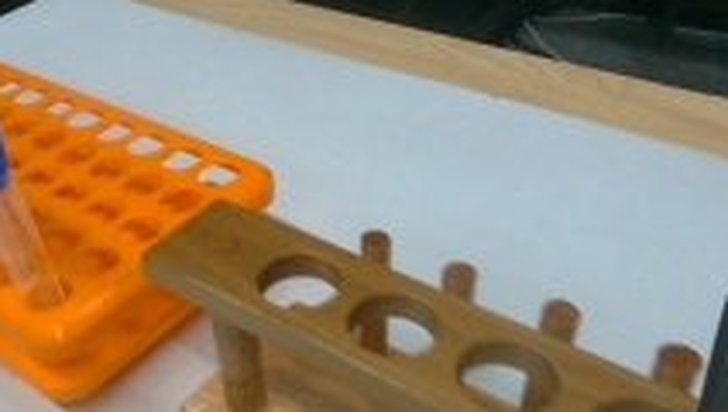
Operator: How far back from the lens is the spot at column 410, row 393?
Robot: approximately 6.6 inches
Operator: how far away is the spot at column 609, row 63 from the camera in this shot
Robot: approximately 72.7 inches
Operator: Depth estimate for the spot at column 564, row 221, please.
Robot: approximately 14.0 inches
